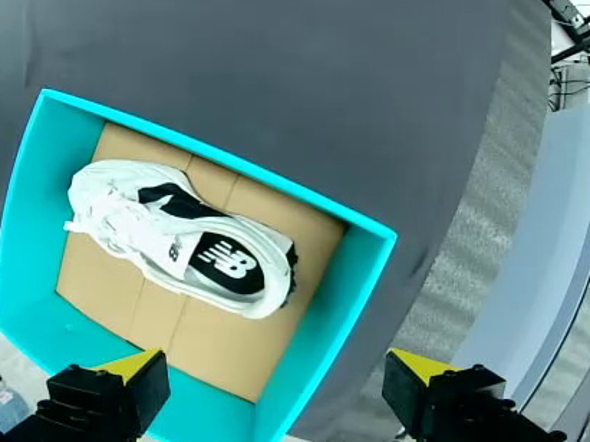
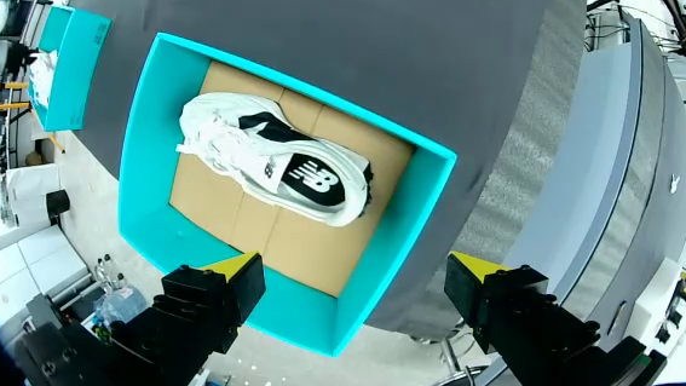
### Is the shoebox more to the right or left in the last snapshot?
left

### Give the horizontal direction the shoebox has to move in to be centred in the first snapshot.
right

